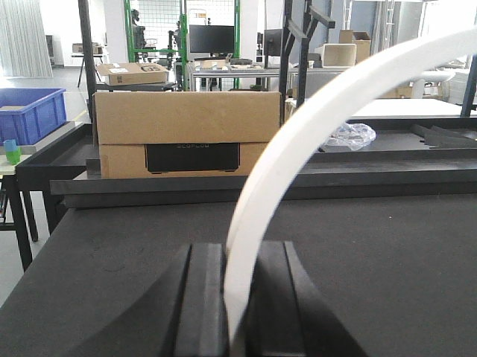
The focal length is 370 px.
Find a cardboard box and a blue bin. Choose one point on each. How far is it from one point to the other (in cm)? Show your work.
Cardboard box: pixel (187, 137), depth ≈ 91.3 cm
Blue bin: pixel (26, 111), depth ≈ 139.4 cm
Gap across the image ≈ 67.1 cm
Depth gap = 139.4 - 91.3 = 48.1 cm
Straight-line distance = sqrt(gap across the image^2 + depth gap^2) = sqrt(67.1^2 + 48.1^2) = 82.6 cm
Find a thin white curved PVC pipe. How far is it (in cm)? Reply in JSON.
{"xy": [298, 134], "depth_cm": 8.3}
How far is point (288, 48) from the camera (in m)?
1.77
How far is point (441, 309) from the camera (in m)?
0.60
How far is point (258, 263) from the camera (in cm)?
9.2
